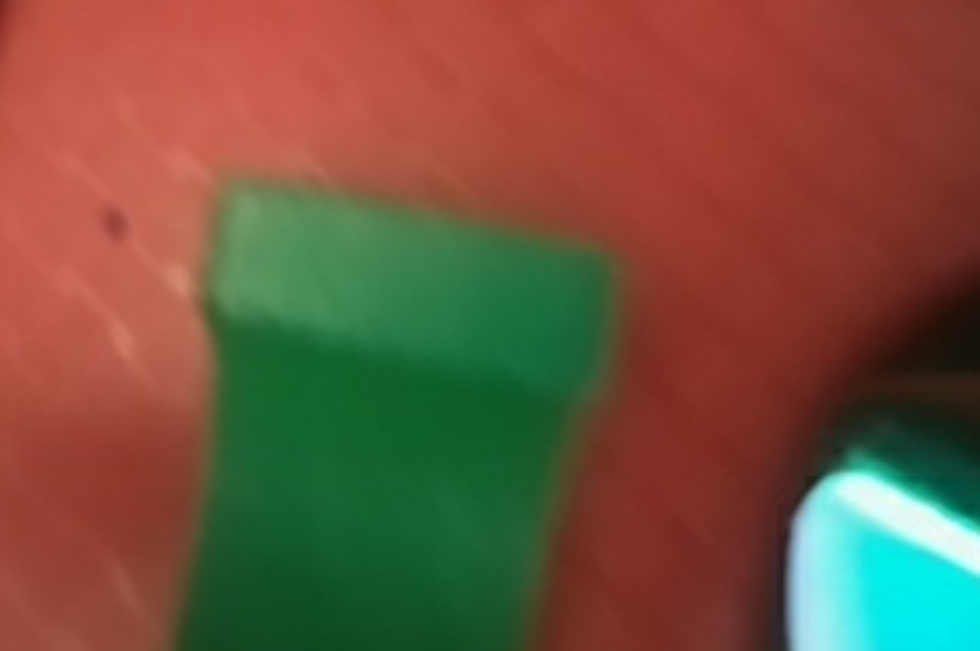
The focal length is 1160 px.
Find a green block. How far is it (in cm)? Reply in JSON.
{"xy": [362, 579], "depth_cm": 9.8}
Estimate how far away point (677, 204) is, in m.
0.11
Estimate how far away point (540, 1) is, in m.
0.12
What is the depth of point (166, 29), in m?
0.12
